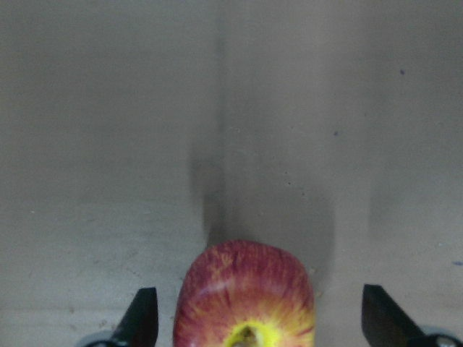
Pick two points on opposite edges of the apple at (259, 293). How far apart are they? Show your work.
Actual size ≈ 5.5 cm
Endpoints: (180, 293), (312, 293)
Size in pixels = 312 − 180 = 132 px
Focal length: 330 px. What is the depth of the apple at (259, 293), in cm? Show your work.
Depth = focal length × actual size / size in pixels = 330 × 5.5 / 132 = 13.8 cm
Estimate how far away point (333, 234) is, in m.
0.184
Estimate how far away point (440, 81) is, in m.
0.177
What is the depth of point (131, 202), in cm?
18.2
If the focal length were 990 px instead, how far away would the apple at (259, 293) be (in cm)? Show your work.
Depth = focal length × actual size / size in pixels = 990 × 5.5 / 132 = 41.2 cm
